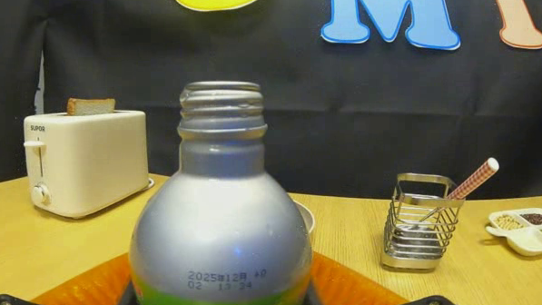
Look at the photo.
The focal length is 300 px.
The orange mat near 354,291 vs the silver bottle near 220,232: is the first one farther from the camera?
Yes
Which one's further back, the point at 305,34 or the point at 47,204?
The point at 305,34, I'd say.
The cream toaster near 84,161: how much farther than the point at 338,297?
The cream toaster near 84,161 is 25.2 centimetres farther back.
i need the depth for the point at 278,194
Roughly 10.0 centimetres.
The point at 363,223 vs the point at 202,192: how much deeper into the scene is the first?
It's 32.5 centimetres farther away.
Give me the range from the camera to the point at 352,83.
It's about 58.0 centimetres away.
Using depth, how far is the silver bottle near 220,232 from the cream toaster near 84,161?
About 36.1 centimetres, straight-line.
